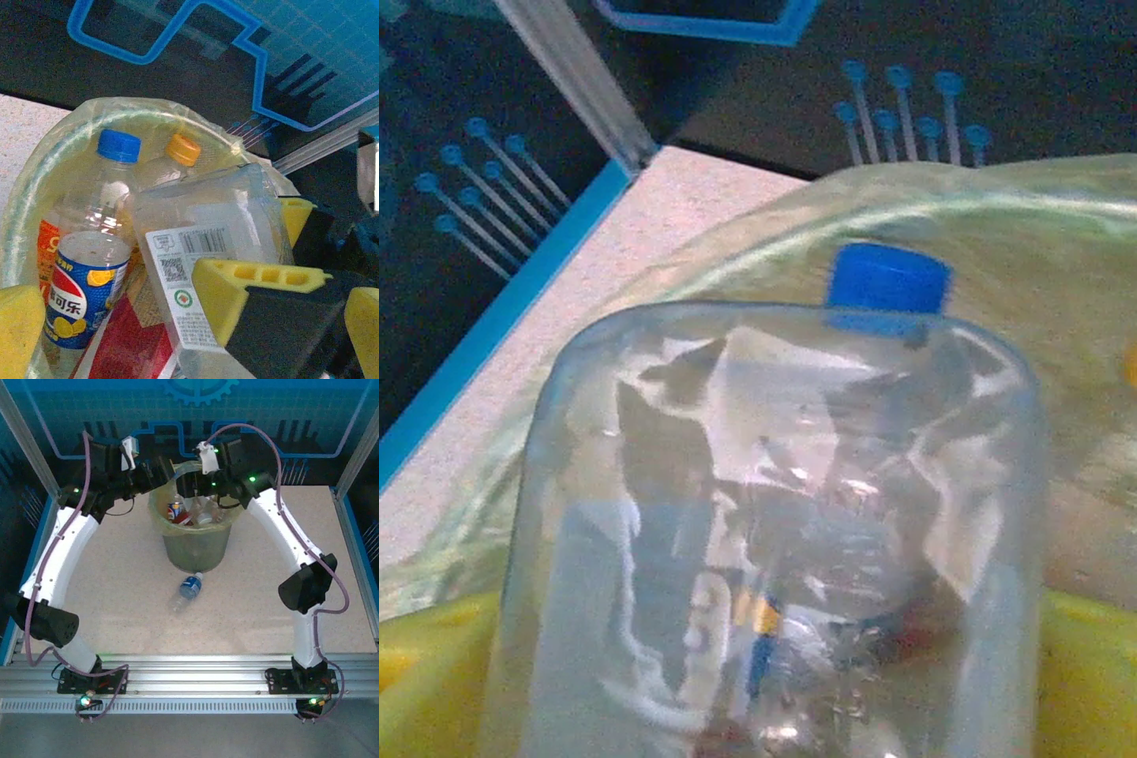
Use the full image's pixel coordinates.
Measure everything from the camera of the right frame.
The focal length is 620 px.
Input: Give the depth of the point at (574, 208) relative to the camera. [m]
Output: 0.721 meters.
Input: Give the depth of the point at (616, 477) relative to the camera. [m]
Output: 0.072 meters.
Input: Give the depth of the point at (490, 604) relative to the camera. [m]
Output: 0.081 meters.
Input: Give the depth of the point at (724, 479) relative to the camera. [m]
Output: 0.072 meters.
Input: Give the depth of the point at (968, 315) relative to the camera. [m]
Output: 0.183 meters.
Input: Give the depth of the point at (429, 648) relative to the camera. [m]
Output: 0.069 meters.
